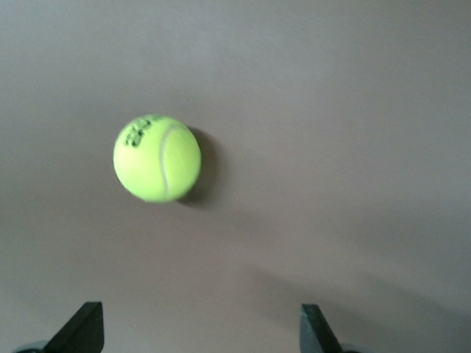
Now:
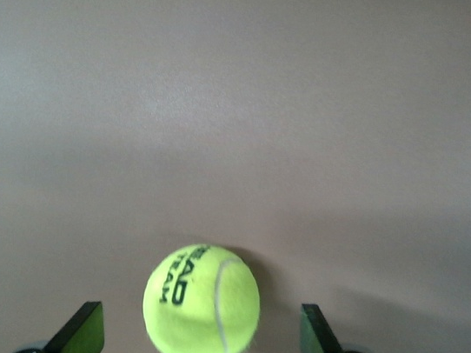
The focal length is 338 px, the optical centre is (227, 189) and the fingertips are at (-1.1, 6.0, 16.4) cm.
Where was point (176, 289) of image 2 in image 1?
[136, 137]
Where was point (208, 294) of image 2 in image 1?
[156, 142]
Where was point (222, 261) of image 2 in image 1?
[172, 125]
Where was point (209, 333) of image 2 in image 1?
[155, 168]
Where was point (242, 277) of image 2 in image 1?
[185, 137]
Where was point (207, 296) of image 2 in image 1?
[156, 143]
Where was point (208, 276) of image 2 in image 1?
[159, 131]
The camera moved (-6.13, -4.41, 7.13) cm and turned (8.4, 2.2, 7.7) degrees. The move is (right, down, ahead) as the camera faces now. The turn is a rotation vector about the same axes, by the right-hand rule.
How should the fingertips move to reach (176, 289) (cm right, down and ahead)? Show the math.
Same point in image 1: (136, 137)
Lens distortion: small
With the camera's turn undone = (136, 137) rotated by (-8.4, -2.2, -7.7) degrees = (120, 200)
Parallax in y = 200 − 289 = -89 px
Pixels from centre = 200 − 189 = 11 px
Depth = (focal length × move down − pixels from centre × move ahead) ÷ parallax = (338 × (-4.41) − 11 × 7.13) ÷ (-89) = (-1490.58 − 78.43) ÷ (-89) = -1569.01 ÷ (-89) = 17.6 cm
Right of the camera = (x − centre x) × depth ÷ focal length = (176 − 227) × 17.6 ÷ 338 = -2.7 cm
Down from the camera = (y − centre y) × depth ÷ focal length = (289 − 189) × 17.6 ÷ 338 = 5.2 cm
From the fingertips = (right, down, depth) − fingertips = (-2.7, 5.2, 17.6) − (-1.1, 6.0, 16.4) = (-1.6, -0.8, 1.2) cm
Is that point where the fingertips would close? maybe
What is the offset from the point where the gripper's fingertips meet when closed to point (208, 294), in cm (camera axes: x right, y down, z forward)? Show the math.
Same point in image 1: (156, 142)
Lens distortion: small
With the camera's turn undone = (156, 142) rotated by (-8.4, -2.2, -7.7) degrees = (141, 202)
Parallax in y = 202 − 294 = -92 px
Pixels from centre = 202 − 189 = 13 px
Depth = (focal length × move down − pixels from centre × move ahead) ÷ parallax = (338 × (-4.41) − 13 × 7.13) ÷ (-92) = (-1490.58 − 92.69) ÷ (-92) = -1583.27 ÷ (-92) = 17.2 cm
Right of the camera = (x − centre x) × depth ÷ focal length = (208 − 227) × 17.2 ÷ 338 = -1.0 cm
Down from the camera = (y − centre y) × depth ÷ focal length = (294 − 189) × 17.2 ÷ 338 = 5.3 cm
From the fingertips = (right, down, depth) − fingertips = (-1.0, 5.3, 17.2) − (-1.1, 6.0, 16.4) = (0.1, -0.7, 0.8) cm
Is that point where the fingertips would close? maybe
